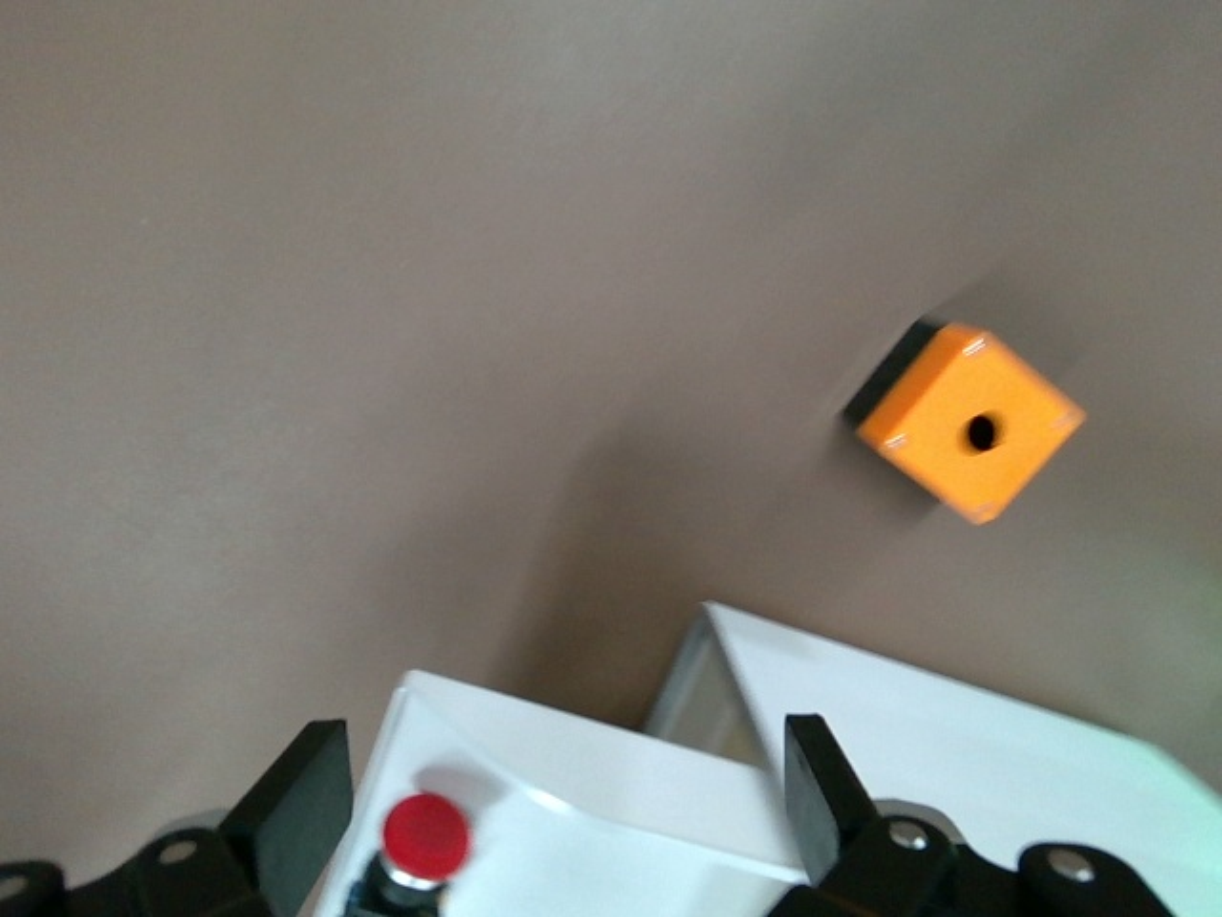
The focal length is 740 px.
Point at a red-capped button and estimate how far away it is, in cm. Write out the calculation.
Position in the image: (426, 835)
Edge pixels: (387, 816), (466, 856)
Size in the image = sqrt((466 - 387)^2 + (856 - 816)^2) = 89 px
Actual size: about 3.5 cm
Distance = focal length * actual size / size in the image = 740 * 3.5 / 89 = 29.1 cm
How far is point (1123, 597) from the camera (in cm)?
48.3
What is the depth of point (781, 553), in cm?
45.2
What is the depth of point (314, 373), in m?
0.395
